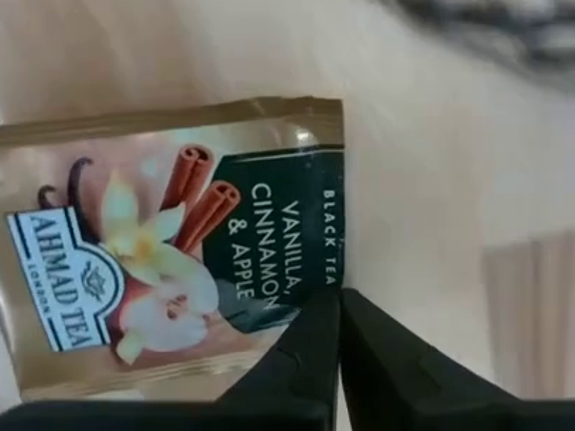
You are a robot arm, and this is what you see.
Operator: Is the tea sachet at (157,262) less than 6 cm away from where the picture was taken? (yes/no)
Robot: no
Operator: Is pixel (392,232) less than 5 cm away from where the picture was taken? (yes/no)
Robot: no
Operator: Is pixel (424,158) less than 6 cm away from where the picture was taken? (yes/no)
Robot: no
